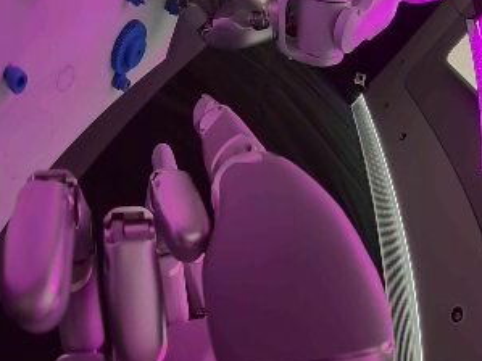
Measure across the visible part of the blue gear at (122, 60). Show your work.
Actual size ≈ 7.4 cm
Endpoints: (112, 83), (141, 23)
Size in pixels = √((141 - 112)² + (83 - 23)²) = 67 px
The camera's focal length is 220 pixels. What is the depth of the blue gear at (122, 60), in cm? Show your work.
Depth = focal length · actual size / size in pixels = 220 · 7.4 / 67 = 24.3 cm
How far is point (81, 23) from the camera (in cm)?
15.0
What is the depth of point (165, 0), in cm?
26.7
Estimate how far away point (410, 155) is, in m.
1.470
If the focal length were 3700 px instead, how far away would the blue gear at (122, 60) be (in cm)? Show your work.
Depth = focal length · actual size / size in pixels = 3700 · 7.4 / 67 = 408.7 cm
